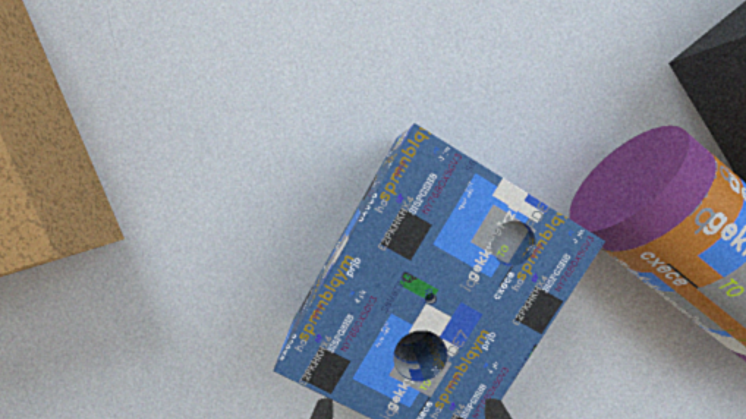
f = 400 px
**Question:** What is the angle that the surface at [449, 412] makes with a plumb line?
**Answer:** About 90 degrees

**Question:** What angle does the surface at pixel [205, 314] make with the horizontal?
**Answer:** About 0 degrees

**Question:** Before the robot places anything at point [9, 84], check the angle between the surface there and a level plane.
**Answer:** About 90 degrees

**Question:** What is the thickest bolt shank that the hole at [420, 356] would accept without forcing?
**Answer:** About 2.1cm

